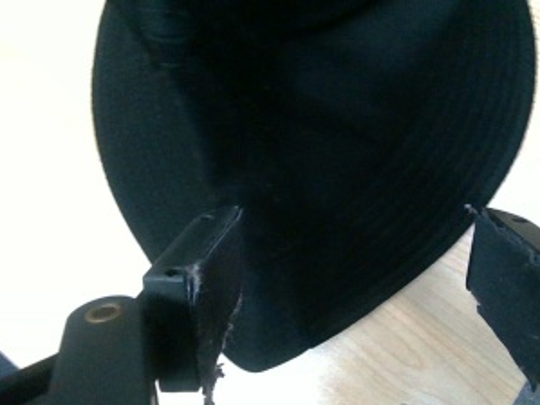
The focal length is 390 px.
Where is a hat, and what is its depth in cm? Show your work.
Location: (327, 113)
Endpoints: (111, 185), (497, 185)
Size in the image = 497 - 111 = 386 px
True size: about 21.1 cm
Distance = focal length * true size / size in the image = 390 * 21.1 / 386 = 21.3 cm
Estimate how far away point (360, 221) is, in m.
0.20
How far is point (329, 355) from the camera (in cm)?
19.6
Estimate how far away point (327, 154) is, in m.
0.20
